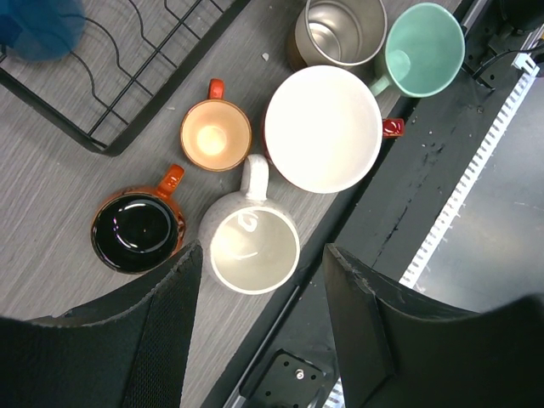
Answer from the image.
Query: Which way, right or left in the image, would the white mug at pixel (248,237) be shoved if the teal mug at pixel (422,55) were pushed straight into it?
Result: left
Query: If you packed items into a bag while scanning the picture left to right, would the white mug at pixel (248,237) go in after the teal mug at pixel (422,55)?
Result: no
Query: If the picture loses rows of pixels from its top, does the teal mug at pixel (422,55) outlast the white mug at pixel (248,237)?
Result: no
